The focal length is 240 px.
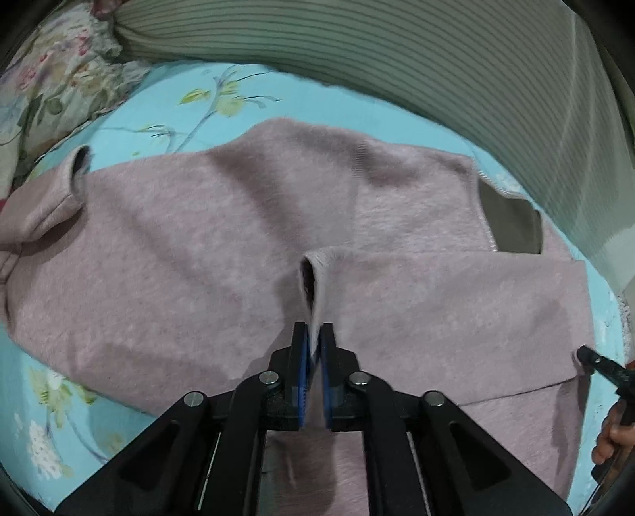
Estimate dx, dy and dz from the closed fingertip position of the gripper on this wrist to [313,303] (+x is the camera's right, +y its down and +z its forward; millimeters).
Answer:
(0, -15, 1)

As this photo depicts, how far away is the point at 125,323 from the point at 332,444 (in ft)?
0.503

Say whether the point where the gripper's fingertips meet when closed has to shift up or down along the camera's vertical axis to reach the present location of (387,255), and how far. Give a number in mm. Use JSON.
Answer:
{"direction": "up", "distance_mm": 42}

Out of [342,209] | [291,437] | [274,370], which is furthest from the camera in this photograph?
[342,209]

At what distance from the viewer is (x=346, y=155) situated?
0.164 m

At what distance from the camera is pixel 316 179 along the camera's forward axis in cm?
15.7

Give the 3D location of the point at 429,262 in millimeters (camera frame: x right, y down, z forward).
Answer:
(79, -3, 155)

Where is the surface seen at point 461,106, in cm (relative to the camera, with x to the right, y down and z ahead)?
(17.1, -18.6, 20.2)

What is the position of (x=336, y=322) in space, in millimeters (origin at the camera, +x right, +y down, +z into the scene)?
(13, 32, 139)

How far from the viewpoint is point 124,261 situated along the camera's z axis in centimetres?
13.4

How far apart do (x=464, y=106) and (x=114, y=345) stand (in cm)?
40.2

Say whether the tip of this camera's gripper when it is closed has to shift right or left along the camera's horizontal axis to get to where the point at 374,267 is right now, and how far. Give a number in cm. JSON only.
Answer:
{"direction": "right", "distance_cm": 3.8}

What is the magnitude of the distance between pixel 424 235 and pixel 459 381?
111 millimetres

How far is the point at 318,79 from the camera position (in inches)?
9.74

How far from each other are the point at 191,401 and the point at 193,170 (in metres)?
0.147

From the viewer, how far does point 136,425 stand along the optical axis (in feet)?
0.355

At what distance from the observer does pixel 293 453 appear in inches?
4.43

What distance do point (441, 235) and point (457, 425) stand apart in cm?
15.0

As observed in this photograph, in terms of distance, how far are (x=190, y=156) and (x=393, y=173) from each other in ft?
0.506

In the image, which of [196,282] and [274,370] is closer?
[274,370]

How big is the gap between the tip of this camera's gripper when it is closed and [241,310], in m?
0.044

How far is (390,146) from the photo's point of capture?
0.571 ft

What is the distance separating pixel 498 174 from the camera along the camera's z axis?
255mm

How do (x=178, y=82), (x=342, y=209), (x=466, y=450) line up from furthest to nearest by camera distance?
(x=178, y=82) > (x=342, y=209) > (x=466, y=450)

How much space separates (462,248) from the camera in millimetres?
173

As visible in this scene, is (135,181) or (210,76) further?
(210,76)
